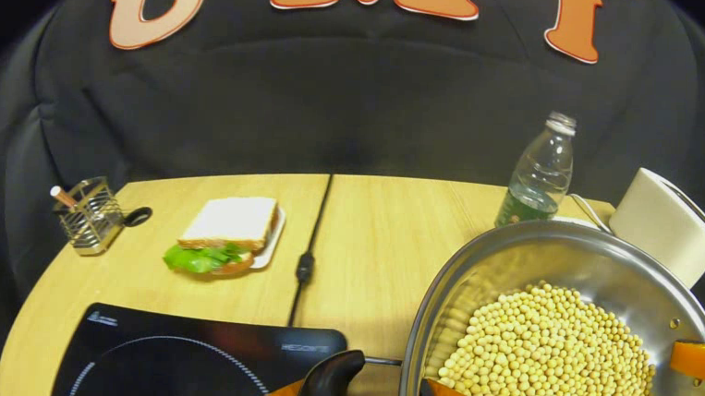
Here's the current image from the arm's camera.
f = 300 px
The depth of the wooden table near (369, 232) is 15.8in.
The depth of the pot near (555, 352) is 5.7in.
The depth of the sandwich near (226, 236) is 12.3in.
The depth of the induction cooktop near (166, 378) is 5.7in.
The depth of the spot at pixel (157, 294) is 10.0in.
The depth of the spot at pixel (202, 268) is 11.0in.
